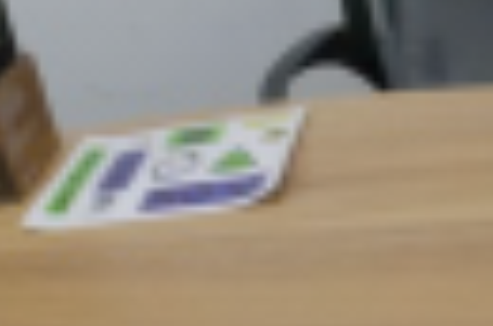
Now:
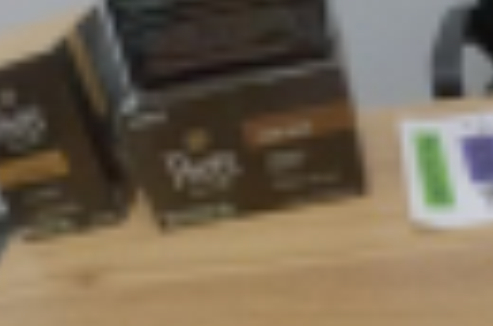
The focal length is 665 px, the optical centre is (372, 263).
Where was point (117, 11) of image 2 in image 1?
out of view
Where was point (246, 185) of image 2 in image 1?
out of view
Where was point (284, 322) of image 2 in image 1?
out of view
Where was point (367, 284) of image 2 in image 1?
out of view
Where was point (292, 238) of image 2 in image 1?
out of view
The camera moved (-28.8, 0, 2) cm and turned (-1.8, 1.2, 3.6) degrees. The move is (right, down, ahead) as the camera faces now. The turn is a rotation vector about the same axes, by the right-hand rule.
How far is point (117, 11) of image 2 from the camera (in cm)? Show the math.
Same point in image 1: out of view, so can't triangulate
Depth by eye ≈ 36.9 cm
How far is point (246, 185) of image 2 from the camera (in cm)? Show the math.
Same point in image 1: out of view, so can't triangulate
Depth by eye ≈ 43.4 cm
